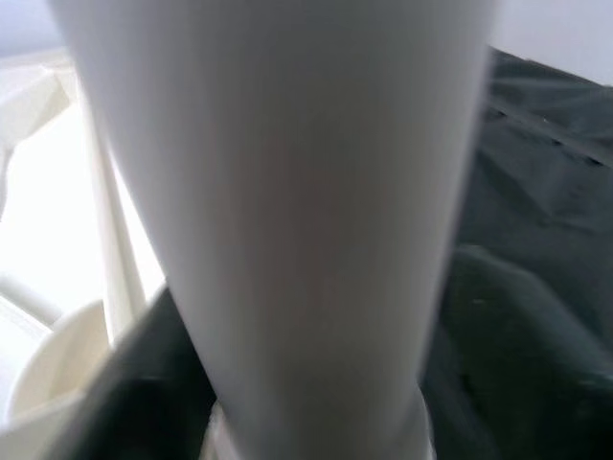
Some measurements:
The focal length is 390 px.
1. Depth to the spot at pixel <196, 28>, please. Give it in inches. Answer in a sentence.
The distance from the camera to the spot at pixel <196, 28> is 1.7 inches.
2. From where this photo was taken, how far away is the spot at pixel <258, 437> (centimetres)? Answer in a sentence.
The estimated depth of the spot at pixel <258, 437> from the camera is 6.5 centimetres.
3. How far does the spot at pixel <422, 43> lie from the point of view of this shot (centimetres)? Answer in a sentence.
Seen from the camera, the spot at pixel <422, 43> lies at a depth of 5.6 centimetres.
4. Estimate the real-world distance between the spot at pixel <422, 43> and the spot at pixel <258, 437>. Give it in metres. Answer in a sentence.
distance from the spot at pixel <422, 43> to the spot at pixel <258, 437> is roughly 0.068 metres
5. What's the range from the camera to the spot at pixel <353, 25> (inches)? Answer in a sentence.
The distance from the camera to the spot at pixel <353, 25> is 1.7 inches.
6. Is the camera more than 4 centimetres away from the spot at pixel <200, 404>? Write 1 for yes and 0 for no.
1
